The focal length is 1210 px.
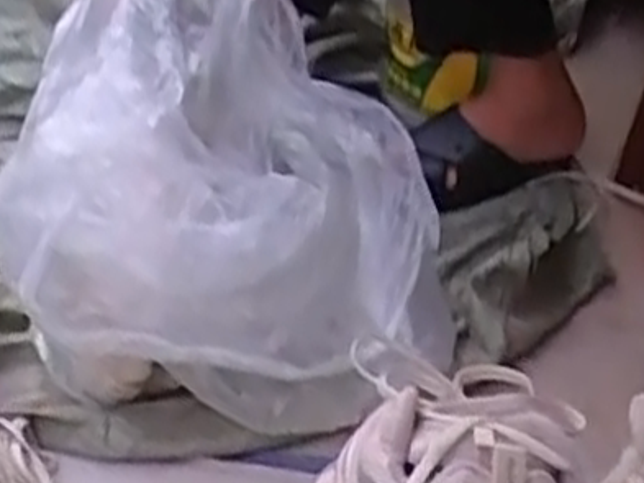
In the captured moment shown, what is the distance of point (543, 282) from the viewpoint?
1201mm

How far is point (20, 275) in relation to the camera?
905mm

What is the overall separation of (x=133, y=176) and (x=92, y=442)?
231 mm

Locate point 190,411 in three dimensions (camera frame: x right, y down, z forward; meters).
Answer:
(-0.109, 0.142, 1.008)

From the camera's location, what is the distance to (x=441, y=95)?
1.460 meters

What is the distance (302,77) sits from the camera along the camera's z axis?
1.172 metres

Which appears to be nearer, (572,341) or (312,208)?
(312,208)

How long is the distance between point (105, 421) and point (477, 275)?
0.371 meters

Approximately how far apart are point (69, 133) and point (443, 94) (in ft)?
1.947

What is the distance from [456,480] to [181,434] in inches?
17.70

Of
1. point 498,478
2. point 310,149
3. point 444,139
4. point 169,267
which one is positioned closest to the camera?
point 498,478

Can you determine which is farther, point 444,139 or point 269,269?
point 444,139

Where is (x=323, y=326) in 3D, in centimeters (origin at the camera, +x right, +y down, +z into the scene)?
(0.1, 7.0, 99.6)

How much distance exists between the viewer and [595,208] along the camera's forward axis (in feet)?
4.411

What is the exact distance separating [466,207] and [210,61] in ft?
1.175

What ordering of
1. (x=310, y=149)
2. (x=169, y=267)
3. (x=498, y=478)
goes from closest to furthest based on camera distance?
(x=498, y=478) < (x=169, y=267) < (x=310, y=149)

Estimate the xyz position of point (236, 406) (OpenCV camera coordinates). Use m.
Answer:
(-0.071, 0.137, 1.006)

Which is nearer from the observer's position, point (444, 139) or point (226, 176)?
point (226, 176)

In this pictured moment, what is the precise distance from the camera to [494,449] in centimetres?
62.0

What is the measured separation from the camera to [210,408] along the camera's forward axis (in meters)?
1.004

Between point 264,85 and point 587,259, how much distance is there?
1.246 ft

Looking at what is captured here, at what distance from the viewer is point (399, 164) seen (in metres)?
1.144

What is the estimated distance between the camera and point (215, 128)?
1.157 m
